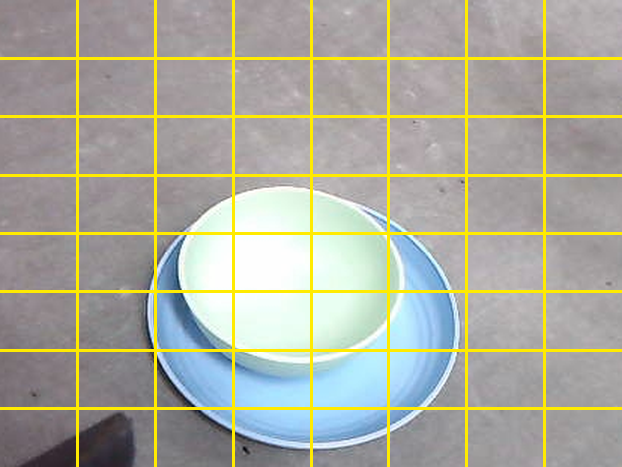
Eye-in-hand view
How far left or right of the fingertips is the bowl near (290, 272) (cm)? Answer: left by 7.1
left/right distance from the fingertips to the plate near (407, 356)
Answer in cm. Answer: right by 1.2
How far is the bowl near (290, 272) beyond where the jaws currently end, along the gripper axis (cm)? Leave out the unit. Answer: 34.8
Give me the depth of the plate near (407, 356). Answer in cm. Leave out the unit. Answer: 45.9
